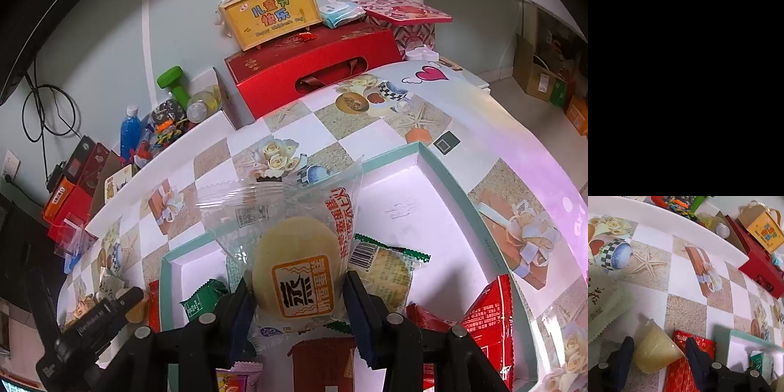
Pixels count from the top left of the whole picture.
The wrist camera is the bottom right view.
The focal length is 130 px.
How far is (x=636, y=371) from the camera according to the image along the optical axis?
0.343 feet

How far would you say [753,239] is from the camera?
49.2 cm

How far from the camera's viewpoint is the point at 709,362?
84 millimetres

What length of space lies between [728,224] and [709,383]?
47.8 cm

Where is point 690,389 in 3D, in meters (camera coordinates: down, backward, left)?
(0.096, -0.113, -0.009)

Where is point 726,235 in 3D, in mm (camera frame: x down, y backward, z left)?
(-161, -335, -118)

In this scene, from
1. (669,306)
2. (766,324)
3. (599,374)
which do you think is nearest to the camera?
(599,374)

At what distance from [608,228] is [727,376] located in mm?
214

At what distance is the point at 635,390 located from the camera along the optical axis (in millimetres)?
94

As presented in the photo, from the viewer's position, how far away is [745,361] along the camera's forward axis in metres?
0.186

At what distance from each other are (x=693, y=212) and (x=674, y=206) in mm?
151

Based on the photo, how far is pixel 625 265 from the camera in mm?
147

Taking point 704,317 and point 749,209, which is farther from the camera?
point 749,209

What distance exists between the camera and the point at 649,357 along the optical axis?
9.9cm

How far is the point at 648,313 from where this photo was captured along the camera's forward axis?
0.139m

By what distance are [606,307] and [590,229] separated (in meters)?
0.124

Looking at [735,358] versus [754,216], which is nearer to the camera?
[735,358]
